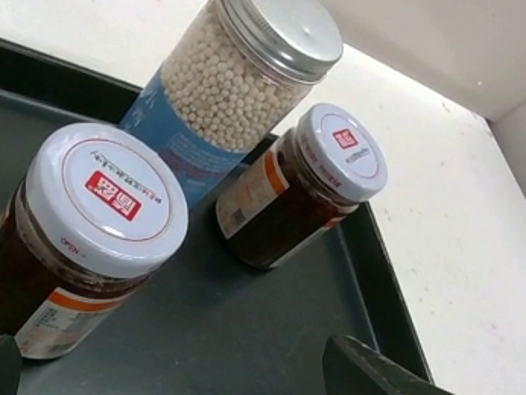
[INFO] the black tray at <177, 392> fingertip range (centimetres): 16.3
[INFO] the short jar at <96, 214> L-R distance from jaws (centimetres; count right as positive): -2.7
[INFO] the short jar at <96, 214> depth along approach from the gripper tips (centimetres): 6.6
